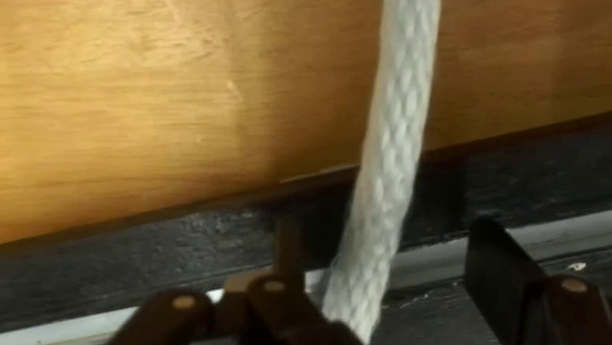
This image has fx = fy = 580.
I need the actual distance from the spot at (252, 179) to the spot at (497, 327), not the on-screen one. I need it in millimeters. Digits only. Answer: 120
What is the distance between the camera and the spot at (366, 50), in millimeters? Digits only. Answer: 223
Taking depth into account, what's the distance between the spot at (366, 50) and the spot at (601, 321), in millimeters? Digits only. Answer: 141
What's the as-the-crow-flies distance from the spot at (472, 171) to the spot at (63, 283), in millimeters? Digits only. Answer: 137
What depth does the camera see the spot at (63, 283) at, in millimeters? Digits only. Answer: 188
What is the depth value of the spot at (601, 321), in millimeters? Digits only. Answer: 107
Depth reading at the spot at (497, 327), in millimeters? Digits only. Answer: 148
